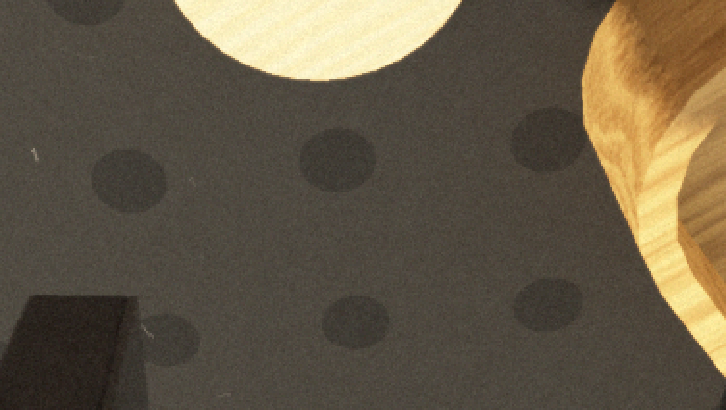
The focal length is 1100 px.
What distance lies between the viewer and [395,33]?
6.07 inches

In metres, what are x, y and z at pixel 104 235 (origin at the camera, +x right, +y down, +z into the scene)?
(-0.047, 0.006, 0.199)

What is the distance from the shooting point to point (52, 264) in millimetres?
202

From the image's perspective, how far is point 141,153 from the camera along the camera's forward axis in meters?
0.189

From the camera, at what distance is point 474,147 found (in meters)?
0.192

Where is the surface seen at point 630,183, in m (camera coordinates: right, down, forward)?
(0.038, -0.003, 0.159)

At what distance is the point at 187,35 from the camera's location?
0.582 ft

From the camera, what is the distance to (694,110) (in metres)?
0.148

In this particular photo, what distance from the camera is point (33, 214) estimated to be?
195 mm

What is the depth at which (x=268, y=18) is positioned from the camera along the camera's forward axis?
0.152 metres

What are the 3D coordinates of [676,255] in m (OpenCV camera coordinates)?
(0.045, 0.007, 0.162)

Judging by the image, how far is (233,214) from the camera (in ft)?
0.648
